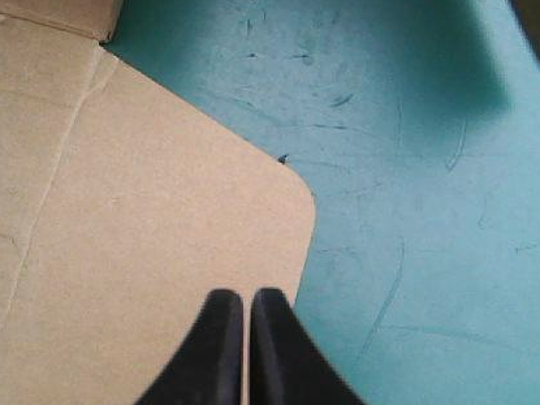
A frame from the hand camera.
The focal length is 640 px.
The actual distance between the point at x=405, y=403 and the point at x=489, y=306 is close to 4.5 cm.
The point at x=489, y=306 is at a depth of 23.6 cm.
Subtracting the depth of the point at x=228, y=294 from that of the point at x=405, y=403 gives 11.5 cm.
The point at x=228, y=24 sits 24.7 cm from the camera.
From the lens, the point at x=333, y=353 is about 23.2 cm away.
The camera sees the point at x=449, y=392 at a depth of 23.2 cm.
